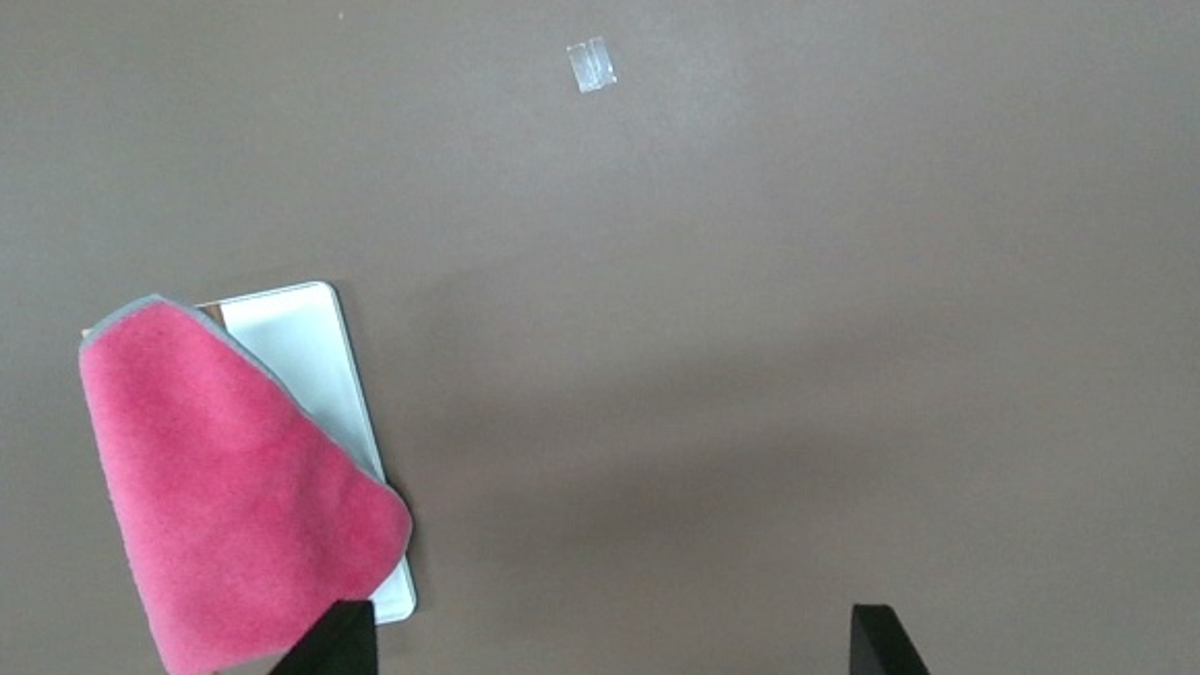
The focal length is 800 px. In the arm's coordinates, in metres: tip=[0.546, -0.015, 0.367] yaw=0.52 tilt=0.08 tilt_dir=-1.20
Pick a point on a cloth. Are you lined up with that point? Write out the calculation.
Cloth: pixel (228, 504)
Spot straight below the gripper: (659, 317)
Offset right in the image ~ -0.229 m
Offset up in the image ~ -0.075 m
Image right, in the arm's axes = (cos(yaw), sin(yaw)) = (cos(0.52), sin(0.52)) = (0.868, 0.497)
Image up, in the arm's axes = (-sin(yaw), cos(yaw)) = (-0.497, 0.868)
Move = offset right * image right + offset up * image up = -0.229 * (0.868, 0.497) + (-0.075) * (-0.497, 0.868) = (-0.161, -0.179) m
Target = tip + move = (0.546, -0.015) + (-0.161, -0.179) = (0.385, -0.194) m
Length of the move = sqrt((-0.161)**2 + (-0.179)**2) = 0.241 m
Lined up (within 0.02 m)? 0.241 >= 0.02, so no
